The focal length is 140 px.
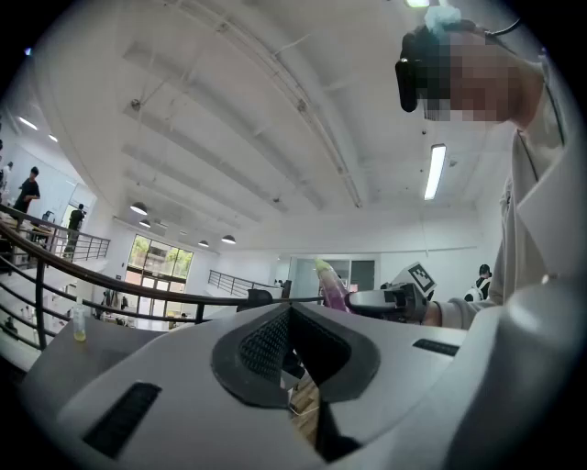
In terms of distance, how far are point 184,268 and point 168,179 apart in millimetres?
5610

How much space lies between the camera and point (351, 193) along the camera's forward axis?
10.311 feet

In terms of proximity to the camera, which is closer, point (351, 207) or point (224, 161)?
point (224, 161)

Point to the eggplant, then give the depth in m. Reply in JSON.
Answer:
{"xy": [329, 283], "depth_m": 0.230}

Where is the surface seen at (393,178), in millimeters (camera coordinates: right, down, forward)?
(2274, -1214, 2563)

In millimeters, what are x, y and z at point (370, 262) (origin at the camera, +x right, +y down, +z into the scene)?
(2920, 1105, 4662)

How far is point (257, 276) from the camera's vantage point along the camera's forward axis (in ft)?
18.43

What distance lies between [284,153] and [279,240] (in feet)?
10.78

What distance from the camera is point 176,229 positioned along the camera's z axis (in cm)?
599.1

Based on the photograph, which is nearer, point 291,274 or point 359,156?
point 359,156

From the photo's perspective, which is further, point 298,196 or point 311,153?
point 298,196

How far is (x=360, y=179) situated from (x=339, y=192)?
0.91 metres

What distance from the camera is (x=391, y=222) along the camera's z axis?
10.138 ft

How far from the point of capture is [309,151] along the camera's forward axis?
8.473 feet

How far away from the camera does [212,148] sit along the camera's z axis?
285.5cm

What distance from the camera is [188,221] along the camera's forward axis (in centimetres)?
634.9

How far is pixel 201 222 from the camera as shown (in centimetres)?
647.9

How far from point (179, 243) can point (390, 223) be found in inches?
368.06
